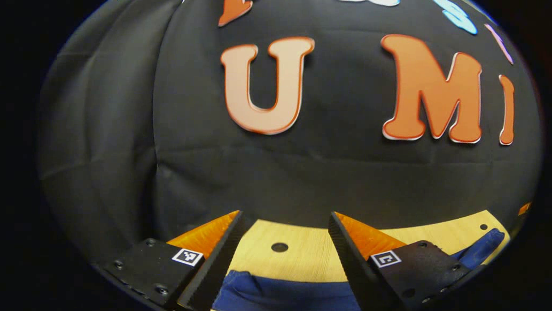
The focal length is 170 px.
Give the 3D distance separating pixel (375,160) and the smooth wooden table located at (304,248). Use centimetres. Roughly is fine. ~40 cm.
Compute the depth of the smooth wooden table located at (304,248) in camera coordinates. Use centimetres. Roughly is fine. ~50 cm.
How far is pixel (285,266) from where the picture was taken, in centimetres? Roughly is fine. ~41 cm.
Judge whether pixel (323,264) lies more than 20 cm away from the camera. Yes.
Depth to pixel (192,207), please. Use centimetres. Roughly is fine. ~66 cm.
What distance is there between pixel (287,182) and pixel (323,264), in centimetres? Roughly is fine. ~33 cm.
